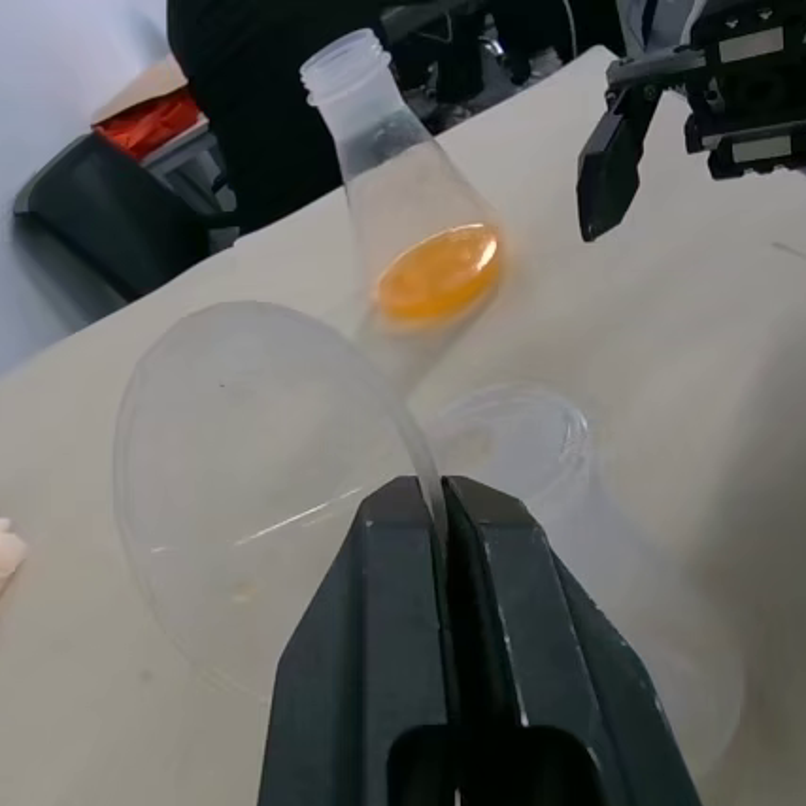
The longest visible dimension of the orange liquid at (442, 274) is 9.0 cm.
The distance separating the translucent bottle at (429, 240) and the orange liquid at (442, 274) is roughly 2.8 cm.
